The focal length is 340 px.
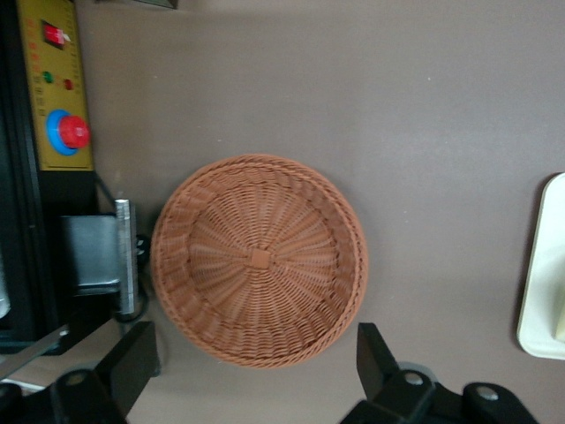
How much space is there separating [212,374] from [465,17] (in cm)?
63.1

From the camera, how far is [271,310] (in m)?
0.505

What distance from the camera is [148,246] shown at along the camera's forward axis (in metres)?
0.505

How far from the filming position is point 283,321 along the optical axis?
507 millimetres

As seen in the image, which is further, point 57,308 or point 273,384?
point 273,384

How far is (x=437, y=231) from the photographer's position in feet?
1.596

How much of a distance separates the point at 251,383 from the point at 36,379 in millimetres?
363

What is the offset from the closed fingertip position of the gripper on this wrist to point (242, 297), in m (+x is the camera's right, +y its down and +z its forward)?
(-0.051, 0.066, 0.341)

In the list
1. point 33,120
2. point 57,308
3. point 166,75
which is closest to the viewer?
point 33,120

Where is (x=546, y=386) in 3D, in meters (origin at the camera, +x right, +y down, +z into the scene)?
(0.385, 0.250, 0.503)

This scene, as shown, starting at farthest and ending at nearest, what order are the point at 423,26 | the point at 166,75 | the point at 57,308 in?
the point at 166,75, the point at 423,26, the point at 57,308

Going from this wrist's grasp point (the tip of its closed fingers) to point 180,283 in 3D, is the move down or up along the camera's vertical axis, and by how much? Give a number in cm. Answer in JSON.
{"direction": "down", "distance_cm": 4.3}

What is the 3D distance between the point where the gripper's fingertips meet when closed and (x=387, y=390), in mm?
78

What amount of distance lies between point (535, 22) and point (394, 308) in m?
0.424

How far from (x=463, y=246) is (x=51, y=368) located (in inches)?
26.75

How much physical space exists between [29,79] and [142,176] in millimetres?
173

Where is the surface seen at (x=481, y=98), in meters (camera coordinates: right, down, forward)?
(0.265, -0.159, 0.458)

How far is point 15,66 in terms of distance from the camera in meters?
0.373

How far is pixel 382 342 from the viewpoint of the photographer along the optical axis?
0.125m

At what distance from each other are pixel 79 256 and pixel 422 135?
499 mm

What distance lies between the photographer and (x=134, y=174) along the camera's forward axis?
1.667 feet

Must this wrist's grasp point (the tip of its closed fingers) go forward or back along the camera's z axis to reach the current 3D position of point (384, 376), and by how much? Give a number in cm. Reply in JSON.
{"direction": "back", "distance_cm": 5.2}

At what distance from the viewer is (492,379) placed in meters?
0.509

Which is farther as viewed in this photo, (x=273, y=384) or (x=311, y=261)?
(x=273, y=384)

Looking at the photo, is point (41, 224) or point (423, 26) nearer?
point (41, 224)

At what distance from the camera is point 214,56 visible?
0.478m

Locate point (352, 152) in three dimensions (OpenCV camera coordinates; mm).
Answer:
(95, -90, 480)
